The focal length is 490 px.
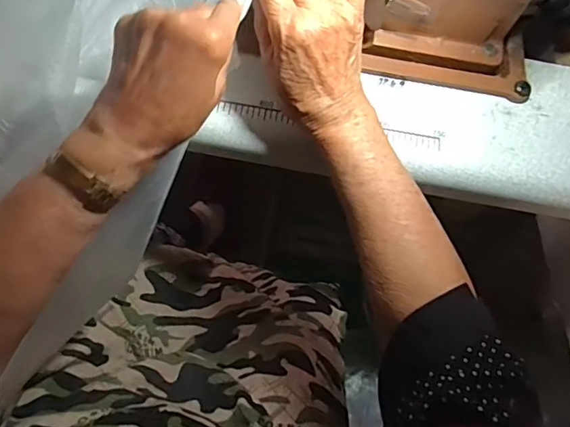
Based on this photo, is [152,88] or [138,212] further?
[138,212]

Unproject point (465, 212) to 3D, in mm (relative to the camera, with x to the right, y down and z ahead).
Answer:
(450, -11, 1271)

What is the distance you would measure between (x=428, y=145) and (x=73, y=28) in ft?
0.980

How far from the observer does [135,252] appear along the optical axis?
427mm

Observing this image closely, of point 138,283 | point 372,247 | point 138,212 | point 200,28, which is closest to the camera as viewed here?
point 200,28

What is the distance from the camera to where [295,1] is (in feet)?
1.083

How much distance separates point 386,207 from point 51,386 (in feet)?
1.284

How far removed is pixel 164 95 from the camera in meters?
0.286

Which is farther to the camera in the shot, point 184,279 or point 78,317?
point 184,279

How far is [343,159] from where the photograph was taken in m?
0.363

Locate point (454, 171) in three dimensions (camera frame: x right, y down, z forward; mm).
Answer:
(144, -38, 428)

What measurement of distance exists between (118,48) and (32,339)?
26.3 centimetres

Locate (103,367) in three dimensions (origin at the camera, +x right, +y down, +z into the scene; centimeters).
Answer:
(-20.2, 16.7, 55.4)

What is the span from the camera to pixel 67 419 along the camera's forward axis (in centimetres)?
45.1

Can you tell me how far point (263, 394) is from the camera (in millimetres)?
569

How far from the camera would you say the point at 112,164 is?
0.960 ft

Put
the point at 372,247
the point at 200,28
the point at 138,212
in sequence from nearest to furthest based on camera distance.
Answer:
the point at 200,28 → the point at 372,247 → the point at 138,212

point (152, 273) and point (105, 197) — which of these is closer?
point (105, 197)

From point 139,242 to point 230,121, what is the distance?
5.18 inches

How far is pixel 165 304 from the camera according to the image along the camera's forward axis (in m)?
0.678

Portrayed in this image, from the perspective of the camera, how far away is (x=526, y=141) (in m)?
0.439

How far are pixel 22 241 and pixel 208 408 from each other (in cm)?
32.0
